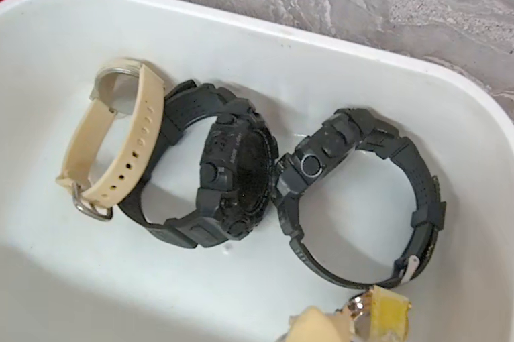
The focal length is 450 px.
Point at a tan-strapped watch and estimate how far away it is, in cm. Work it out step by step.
Pixel: (96, 196)
Edges: (85, 214), (144, 61)
Apparent size = √((144 − 85)² + (214 − 61)²) = 164 px
Physical size ≈ 7.6 cm
Depth = focal length × physical size / apparent size = 450 × 7.6 / 164 = 20.9 cm
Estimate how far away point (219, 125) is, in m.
0.195
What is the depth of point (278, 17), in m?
0.281
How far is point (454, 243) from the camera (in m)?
0.218
